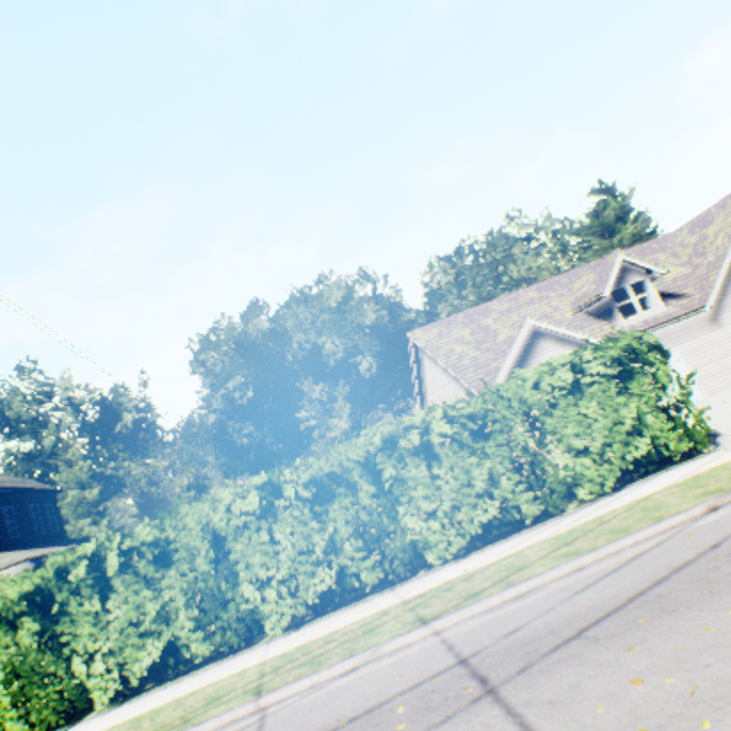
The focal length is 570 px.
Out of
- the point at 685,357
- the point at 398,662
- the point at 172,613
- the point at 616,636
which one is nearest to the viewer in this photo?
the point at 616,636

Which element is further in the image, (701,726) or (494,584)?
(494,584)

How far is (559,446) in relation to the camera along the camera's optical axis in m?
13.3

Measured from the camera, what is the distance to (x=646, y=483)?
41.7ft

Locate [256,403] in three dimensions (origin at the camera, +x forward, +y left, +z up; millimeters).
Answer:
(57362, 11529, -3998)

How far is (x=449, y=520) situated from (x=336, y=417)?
76.0 ft

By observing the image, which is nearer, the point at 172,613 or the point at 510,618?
the point at 510,618

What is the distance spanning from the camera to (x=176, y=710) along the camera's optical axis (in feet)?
29.2

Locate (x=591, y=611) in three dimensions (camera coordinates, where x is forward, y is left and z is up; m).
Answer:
(7.32, -2.67, -2.98)

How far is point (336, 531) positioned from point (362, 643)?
3426 mm

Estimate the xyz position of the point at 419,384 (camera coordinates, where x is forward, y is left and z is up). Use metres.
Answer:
(31.65, -2.71, -1.05)

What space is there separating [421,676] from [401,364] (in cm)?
7220

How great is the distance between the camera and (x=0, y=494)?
994 inches

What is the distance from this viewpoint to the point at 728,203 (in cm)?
2849

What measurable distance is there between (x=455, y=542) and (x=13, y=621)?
9119 millimetres

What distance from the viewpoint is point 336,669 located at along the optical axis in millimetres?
8247

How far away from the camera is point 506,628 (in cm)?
773

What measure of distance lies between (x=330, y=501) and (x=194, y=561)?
3106mm

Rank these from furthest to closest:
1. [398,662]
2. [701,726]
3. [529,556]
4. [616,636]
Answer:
1. [529,556]
2. [398,662]
3. [616,636]
4. [701,726]

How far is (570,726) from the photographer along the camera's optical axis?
5011 mm

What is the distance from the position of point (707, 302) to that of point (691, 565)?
69.3 ft

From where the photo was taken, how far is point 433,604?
961 centimetres

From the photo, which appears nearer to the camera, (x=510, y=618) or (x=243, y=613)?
(x=510, y=618)
